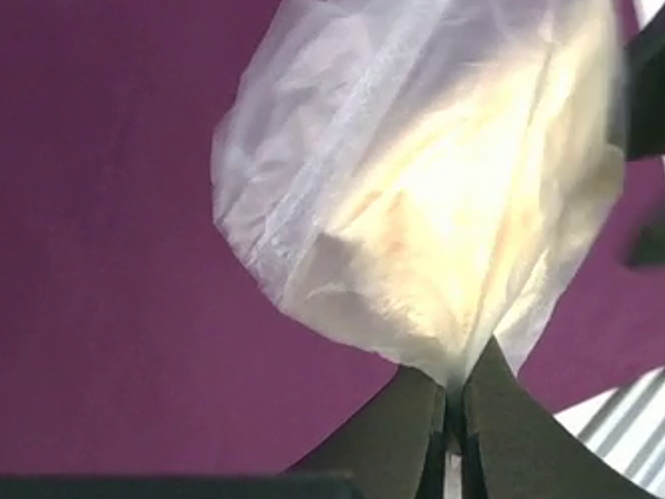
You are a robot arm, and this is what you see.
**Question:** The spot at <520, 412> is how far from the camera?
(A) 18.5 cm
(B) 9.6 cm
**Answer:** B

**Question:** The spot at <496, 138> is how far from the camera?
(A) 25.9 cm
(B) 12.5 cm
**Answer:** B

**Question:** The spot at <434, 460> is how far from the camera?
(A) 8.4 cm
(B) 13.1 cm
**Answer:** A

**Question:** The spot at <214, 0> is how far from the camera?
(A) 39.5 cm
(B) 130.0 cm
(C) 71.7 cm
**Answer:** A

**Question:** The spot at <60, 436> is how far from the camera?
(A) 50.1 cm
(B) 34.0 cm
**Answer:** B

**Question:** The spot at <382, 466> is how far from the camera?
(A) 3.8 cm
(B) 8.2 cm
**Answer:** B

